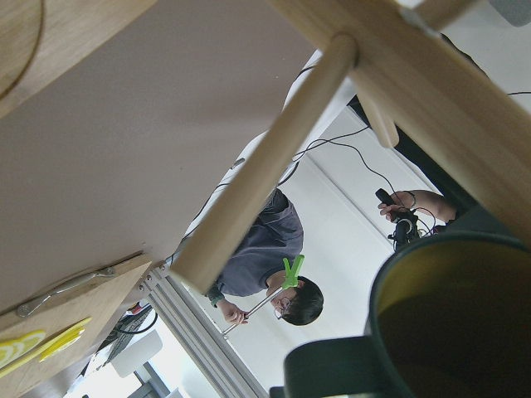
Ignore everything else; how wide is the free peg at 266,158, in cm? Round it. 1 centimeter
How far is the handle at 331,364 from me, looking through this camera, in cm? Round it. 11 centimeters
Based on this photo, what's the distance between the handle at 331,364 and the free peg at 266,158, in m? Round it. 0.06 meters
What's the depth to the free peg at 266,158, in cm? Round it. 10 centimeters
